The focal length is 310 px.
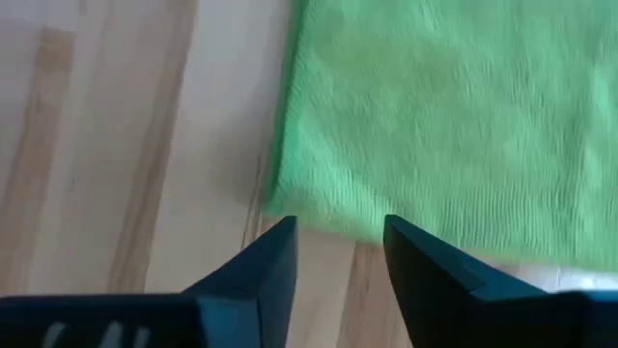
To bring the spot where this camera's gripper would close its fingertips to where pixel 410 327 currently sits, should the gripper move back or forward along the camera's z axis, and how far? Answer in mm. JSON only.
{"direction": "back", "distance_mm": 24}

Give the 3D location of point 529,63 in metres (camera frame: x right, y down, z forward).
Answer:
(0.111, -0.057, 0.159)

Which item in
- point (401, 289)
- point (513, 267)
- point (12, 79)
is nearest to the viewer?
point (401, 289)

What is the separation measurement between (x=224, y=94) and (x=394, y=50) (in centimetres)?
8.2

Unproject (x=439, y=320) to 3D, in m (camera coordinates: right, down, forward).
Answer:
(0.028, 0.032, 0.069)

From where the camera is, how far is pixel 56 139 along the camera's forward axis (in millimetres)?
129

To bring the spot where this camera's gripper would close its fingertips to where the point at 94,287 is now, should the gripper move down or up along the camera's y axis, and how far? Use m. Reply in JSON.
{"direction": "down", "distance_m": 0.029}

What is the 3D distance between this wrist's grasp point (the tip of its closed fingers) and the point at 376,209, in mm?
41

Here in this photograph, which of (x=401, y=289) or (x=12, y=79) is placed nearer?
(x=401, y=289)

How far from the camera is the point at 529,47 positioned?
159mm

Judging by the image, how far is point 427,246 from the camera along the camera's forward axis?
80 millimetres

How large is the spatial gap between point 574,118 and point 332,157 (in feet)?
0.431

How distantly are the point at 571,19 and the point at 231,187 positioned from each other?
193mm

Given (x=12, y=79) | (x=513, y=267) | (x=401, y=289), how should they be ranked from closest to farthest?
1. (x=401, y=289)
2. (x=12, y=79)
3. (x=513, y=267)

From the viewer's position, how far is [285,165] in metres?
0.140

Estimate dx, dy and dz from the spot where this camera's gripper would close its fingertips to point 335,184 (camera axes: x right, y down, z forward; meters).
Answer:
(0.000, -0.015, 0.035)

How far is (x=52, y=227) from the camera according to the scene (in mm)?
129

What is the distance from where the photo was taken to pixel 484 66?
15.6 cm

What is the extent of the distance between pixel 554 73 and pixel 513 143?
0.044m

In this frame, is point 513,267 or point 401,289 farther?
point 513,267

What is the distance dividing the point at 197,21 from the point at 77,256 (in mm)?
112

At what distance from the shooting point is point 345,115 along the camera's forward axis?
145mm

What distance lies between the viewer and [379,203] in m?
0.146

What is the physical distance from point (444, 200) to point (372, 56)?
7.7cm

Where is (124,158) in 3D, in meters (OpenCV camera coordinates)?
(-0.080, -0.007, 0.133)

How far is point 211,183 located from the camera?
138 millimetres
